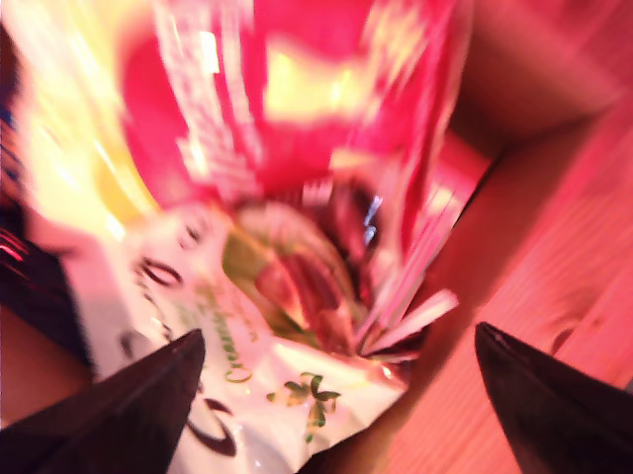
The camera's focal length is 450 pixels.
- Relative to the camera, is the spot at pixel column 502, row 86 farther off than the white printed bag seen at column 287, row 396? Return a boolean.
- true
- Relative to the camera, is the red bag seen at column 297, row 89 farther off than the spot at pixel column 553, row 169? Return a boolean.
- false
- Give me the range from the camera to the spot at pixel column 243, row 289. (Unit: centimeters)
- 14.2 cm
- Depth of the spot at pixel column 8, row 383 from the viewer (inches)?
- 6.2 in
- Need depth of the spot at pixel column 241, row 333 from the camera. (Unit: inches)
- 5.4 in
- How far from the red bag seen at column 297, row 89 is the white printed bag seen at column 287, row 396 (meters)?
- 0.093 m
